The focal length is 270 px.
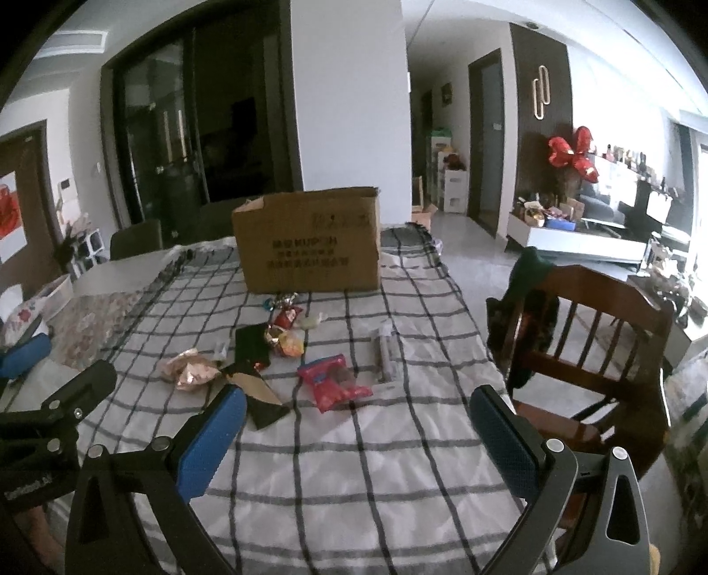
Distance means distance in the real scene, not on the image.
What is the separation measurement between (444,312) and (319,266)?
0.20m

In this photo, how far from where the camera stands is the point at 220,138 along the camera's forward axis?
1.32 metres

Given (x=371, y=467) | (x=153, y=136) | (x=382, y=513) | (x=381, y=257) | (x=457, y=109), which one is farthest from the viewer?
(x=457, y=109)

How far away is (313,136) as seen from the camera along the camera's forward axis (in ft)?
4.00

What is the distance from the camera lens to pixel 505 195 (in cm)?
217.2

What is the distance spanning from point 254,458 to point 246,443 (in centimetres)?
1.9

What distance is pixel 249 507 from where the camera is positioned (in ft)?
0.56

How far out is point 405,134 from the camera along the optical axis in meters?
1.21

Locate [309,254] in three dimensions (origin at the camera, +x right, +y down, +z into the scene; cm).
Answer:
(-7.4, -7.6, 40.8)

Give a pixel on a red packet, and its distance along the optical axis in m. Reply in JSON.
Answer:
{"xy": [333, 385], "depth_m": 0.264}

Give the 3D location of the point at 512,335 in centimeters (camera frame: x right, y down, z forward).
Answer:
(24.3, 4.9, 38.0)

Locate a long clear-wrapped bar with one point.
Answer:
(385, 352)

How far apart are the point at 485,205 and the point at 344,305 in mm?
3135

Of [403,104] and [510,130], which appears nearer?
[403,104]

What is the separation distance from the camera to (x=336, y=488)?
0.19 m

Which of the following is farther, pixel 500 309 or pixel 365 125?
pixel 365 125

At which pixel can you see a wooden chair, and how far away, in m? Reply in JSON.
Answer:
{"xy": [589, 345], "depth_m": 0.361}

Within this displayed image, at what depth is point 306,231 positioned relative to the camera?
1.271ft

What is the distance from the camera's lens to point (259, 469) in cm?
20.3

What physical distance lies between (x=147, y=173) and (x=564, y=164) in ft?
10.96
